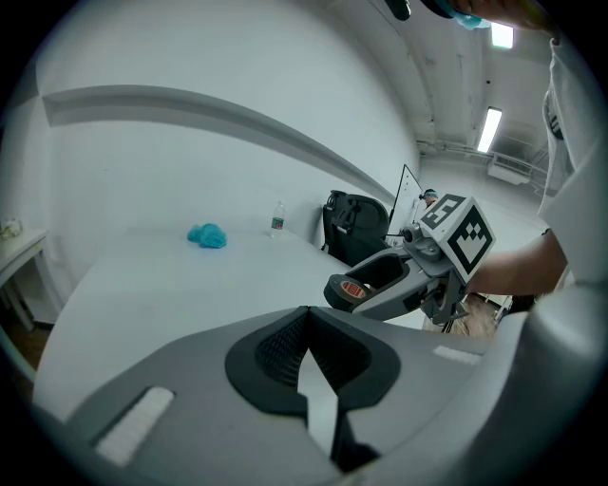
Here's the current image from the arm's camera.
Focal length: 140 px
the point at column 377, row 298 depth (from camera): 14cm.
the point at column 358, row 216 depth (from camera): 66cm.
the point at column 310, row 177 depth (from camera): 121cm.
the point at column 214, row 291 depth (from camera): 33cm.
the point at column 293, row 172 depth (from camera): 109cm.
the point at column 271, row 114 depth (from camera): 70cm.
